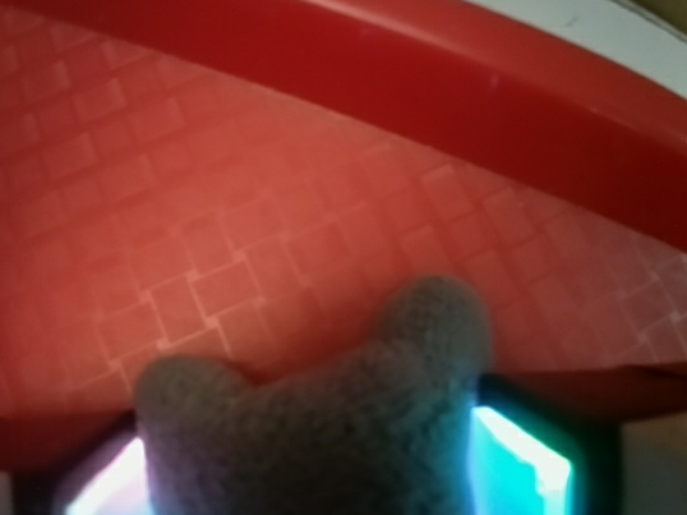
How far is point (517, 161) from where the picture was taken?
approx. 8.5 cm

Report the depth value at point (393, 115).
approx. 8.4 cm

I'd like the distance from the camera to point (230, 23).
approx. 7.7 cm

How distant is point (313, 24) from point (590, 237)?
approx. 6.9 cm

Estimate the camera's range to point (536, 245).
approx. 8.7 cm

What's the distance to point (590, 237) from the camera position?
approx. 8.9 cm

